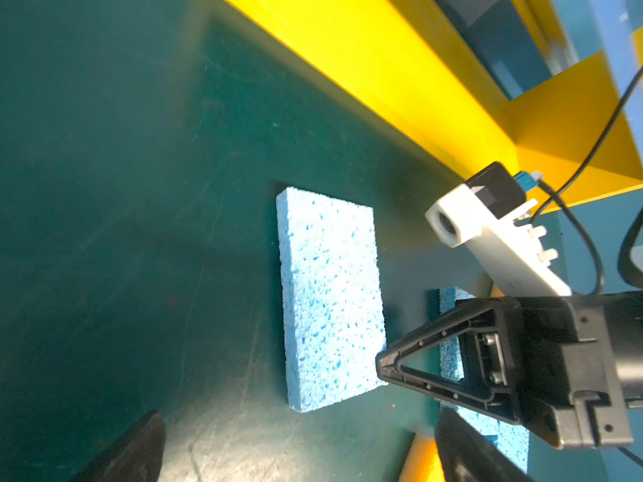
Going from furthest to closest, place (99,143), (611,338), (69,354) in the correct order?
(611,338), (99,143), (69,354)

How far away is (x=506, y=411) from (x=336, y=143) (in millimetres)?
202

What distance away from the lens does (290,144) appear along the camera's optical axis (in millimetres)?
188

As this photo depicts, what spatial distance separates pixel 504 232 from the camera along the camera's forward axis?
18.7 cm

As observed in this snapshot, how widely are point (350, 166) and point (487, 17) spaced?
0.41 m

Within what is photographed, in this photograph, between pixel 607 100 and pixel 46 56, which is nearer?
pixel 46 56

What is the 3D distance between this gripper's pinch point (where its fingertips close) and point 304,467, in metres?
0.08

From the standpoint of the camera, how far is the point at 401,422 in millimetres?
202

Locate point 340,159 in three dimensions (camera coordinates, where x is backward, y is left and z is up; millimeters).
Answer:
(-220, -14, 58)

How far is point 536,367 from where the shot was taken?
16.5 centimetres

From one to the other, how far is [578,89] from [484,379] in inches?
17.60

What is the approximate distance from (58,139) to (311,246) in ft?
0.41

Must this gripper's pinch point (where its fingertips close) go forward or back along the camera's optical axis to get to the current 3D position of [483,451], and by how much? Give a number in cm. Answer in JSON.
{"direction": "back", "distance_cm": 1.8}

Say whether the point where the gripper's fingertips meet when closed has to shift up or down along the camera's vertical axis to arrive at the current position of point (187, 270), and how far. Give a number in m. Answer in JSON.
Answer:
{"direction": "up", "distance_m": 0.045}

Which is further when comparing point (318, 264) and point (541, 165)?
point (541, 165)

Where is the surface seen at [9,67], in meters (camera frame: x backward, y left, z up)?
(-0.103, 0.124, 0.064)

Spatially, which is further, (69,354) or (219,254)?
(219,254)

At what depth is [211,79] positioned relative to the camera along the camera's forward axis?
16.0cm

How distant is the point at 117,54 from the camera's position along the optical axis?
130 mm

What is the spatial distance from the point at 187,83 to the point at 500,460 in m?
0.20

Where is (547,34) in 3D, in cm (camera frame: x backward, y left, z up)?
(-42.3, -30.4, 26.1)

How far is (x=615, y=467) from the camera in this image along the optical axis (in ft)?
1.71

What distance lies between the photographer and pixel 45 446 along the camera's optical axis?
8.3cm

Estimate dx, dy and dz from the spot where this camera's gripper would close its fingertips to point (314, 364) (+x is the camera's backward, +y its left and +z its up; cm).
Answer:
(-5.7, -0.4, -0.6)

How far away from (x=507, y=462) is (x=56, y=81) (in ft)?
0.67

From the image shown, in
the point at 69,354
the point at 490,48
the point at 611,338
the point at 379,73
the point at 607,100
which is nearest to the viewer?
the point at 69,354

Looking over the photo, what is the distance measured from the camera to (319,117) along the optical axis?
0.21 metres
